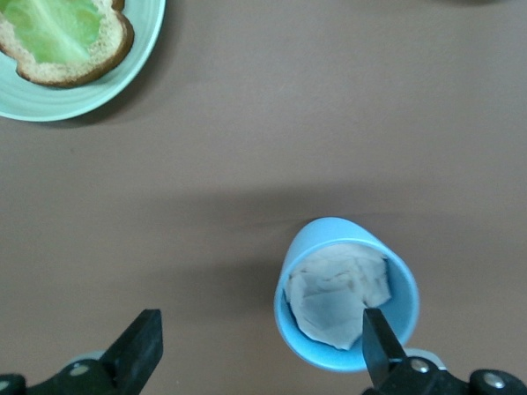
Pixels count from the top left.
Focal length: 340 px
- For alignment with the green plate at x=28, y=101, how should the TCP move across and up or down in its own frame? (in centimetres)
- It's 19 centimetres to the left and 12 centimetres up.
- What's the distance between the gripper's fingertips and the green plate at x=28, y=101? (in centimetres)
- 25 centimetres, roughly.
